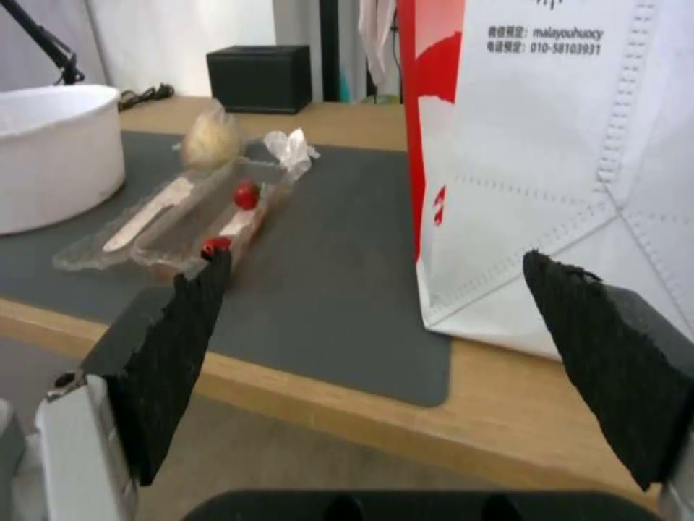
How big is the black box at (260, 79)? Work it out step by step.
Real size: about 22.7 cm
Endpoints: (210, 79), (311, 79)
Size in the image = 311 - 210 = 101 px
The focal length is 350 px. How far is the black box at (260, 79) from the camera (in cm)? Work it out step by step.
Depth = focal length * real size / size in the image = 350 * 22.7 / 101 = 78.7 cm
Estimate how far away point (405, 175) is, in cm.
51.7
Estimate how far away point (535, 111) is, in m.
0.20
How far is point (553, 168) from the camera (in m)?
0.21
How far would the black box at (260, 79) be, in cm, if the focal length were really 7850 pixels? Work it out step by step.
Depth = focal length * real size / size in the image = 7850 * 22.7 / 101 = 1764.3 cm
